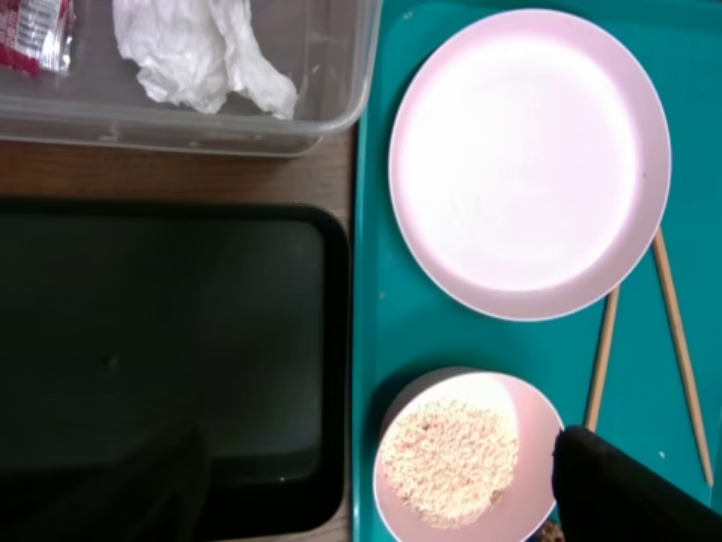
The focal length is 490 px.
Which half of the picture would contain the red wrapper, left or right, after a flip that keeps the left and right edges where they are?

left

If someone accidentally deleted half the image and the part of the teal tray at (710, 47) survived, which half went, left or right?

left

